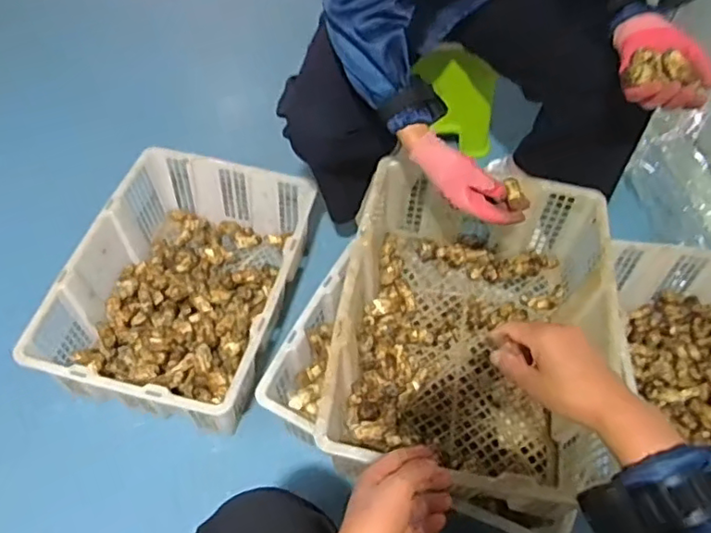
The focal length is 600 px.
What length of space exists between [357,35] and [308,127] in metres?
0.19

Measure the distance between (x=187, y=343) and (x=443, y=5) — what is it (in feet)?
2.43

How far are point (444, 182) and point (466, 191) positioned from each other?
31 mm

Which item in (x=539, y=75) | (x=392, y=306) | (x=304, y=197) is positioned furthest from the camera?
(x=304, y=197)

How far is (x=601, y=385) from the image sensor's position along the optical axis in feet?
1.61

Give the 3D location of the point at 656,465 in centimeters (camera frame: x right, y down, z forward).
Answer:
(22.7, 15.1, 45.3)

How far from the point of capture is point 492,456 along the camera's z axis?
85.7 centimetres

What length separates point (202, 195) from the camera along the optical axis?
4.119 feet

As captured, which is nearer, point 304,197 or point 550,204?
point 550,204

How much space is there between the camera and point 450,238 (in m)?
1.04

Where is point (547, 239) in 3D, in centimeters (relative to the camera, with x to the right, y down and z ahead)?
(32.5, -4.6, 101.4)

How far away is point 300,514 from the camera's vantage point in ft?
1.71

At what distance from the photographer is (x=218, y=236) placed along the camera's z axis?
1.27 meters

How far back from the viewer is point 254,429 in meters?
1.05

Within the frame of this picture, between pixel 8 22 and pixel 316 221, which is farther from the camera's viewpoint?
pixel 8 22

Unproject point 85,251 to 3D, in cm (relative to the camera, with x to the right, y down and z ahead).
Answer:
(-47.5, -2.7, 106.0)

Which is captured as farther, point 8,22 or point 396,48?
point 8,22

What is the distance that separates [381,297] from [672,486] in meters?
0.59

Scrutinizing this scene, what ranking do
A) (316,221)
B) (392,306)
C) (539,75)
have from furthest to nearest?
1. (316,221)
2. (539,75)
3. (392,306)

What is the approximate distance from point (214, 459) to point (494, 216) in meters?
0.62

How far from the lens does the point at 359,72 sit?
2.671ft

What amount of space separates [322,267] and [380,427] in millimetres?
508

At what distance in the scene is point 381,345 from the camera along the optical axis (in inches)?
35.83
